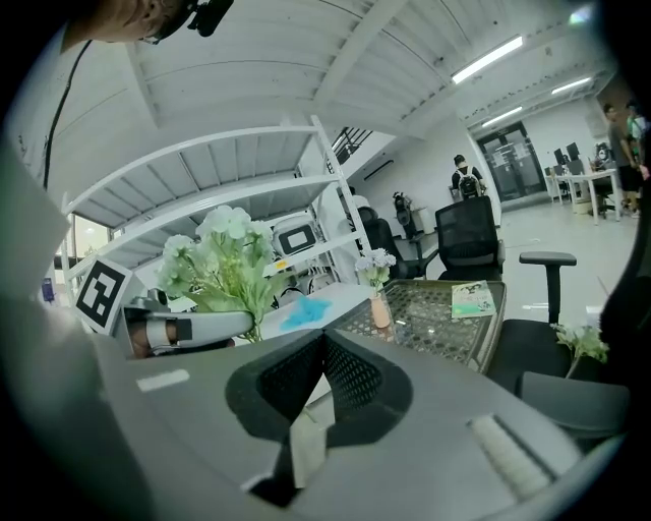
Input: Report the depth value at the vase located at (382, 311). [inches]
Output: 21.9 in.
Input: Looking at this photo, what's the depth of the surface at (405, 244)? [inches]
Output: 159.6 in.
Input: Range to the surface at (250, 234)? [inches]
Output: 7.2 in.
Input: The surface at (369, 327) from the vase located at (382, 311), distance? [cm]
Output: 10.2 cm.
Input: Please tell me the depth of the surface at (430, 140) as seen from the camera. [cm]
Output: 286.0 cm.
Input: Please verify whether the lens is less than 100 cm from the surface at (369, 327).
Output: Yes.
